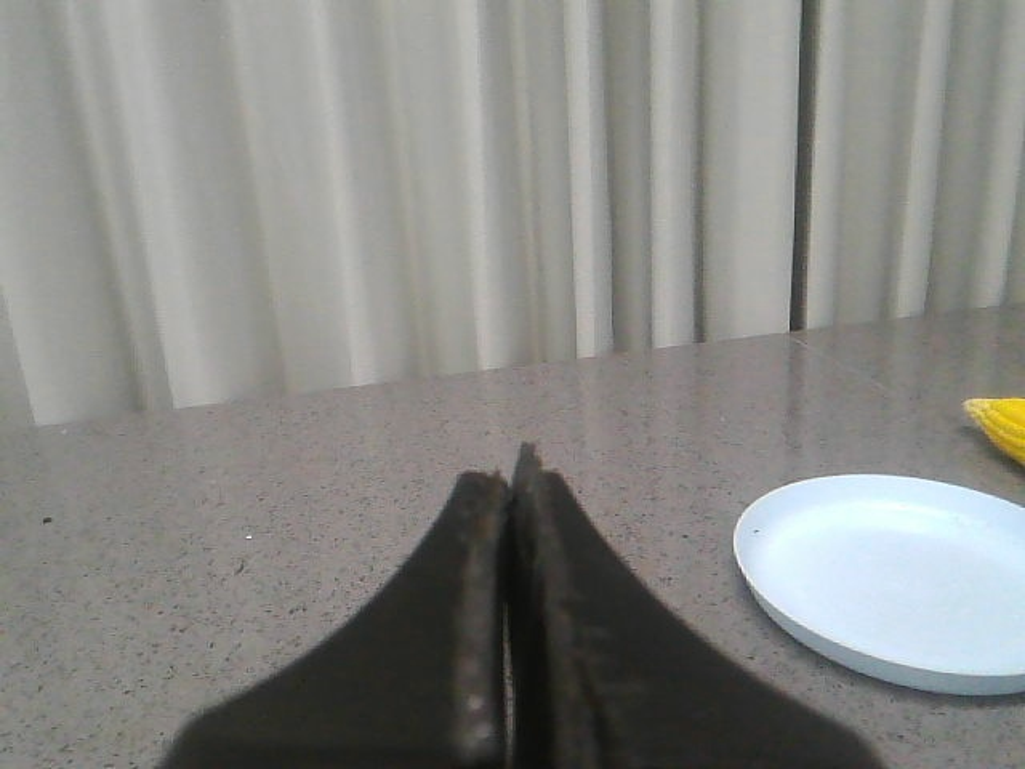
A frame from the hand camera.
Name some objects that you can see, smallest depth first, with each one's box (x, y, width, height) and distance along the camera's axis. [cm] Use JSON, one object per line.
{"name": "white plate", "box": [734, 476, 291, 219], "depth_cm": 43.1}
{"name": "white curtain", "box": [0, 0, 1025, 423], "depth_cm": 73.0}

